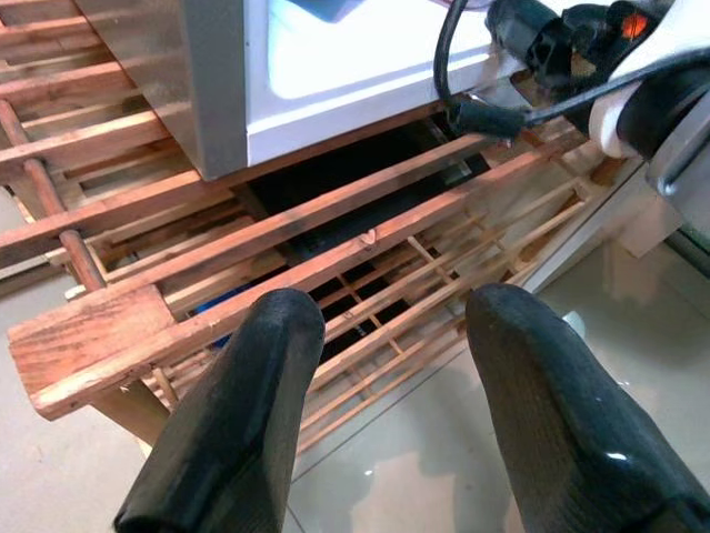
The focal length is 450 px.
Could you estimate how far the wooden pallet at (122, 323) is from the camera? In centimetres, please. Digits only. 16.7
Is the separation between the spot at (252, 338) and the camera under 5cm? No
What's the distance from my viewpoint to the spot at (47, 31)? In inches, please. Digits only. 10.2
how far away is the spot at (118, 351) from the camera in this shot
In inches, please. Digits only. 6.4
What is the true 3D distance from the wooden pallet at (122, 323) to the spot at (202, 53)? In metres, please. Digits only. 0.100
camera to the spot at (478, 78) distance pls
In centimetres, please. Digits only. 25.1
